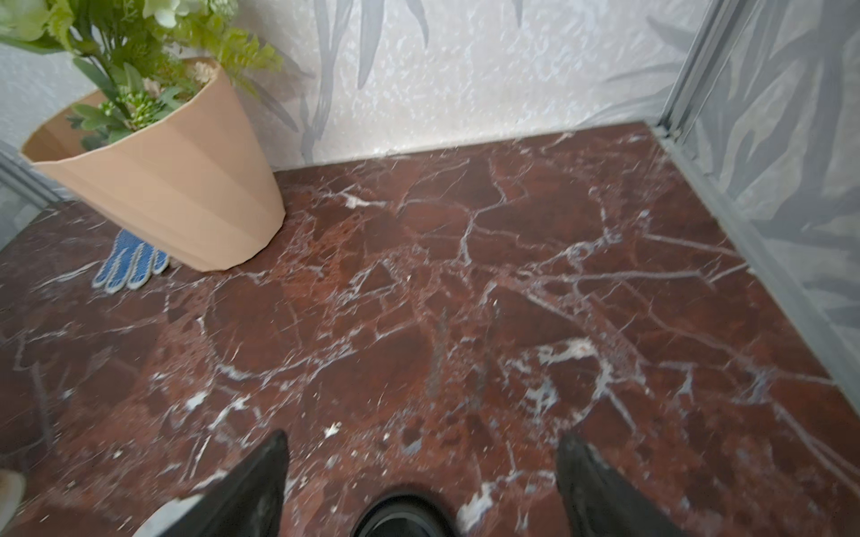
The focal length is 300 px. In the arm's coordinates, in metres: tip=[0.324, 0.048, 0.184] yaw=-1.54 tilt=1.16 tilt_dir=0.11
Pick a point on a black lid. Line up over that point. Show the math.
Black lid: at (402, 513)
Going straight down, the gripper lands at: (464, 497)
Gap right in the picture ≈ -0.045 m
Gap up in the picture ≈ -0.011 m
Picture right, in the arm's axes = (cos(yaw), sin(yaw)) = (cos(-1.54), sin(-1.54)) = (0.031, -1.000)
Picture up, in the arm's axes = (-sin(yaw), cos(yaw)) = (1.000, 0.031)
Move = gap right · picture right + gap up · picture up = -0.045 · (0.031, -1.000) + (-0.011) · (1.000, 0.031) = (-0.012, 0.045) m
Target = tip + move = (0.324, 0.048) + (-0.012, 0.045) = (0.312, 0.093) m
Length of the move = √((-0.012)² + 0.045²) = 0.047 m
Lined up before the move (within 0.02 m)? 0.047 ≥ 0.02, so no
